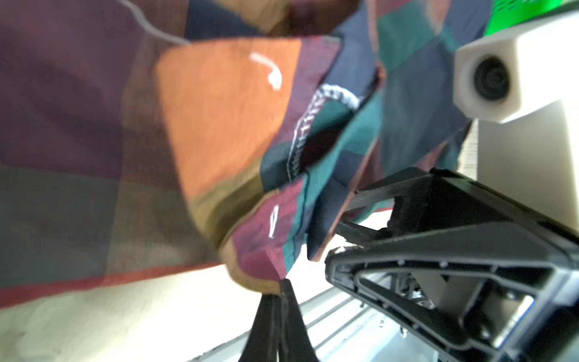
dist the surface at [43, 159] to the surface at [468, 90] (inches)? approximately 7.1 in
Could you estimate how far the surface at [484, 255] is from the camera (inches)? approximately 3.1 in
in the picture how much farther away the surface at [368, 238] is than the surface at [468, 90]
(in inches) approximately 1.9 in
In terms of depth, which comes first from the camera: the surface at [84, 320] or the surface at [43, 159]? the surface at [43, 159]
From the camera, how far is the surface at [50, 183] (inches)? approximately 2.8 in
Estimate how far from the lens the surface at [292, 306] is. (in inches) approximately 3.0 in
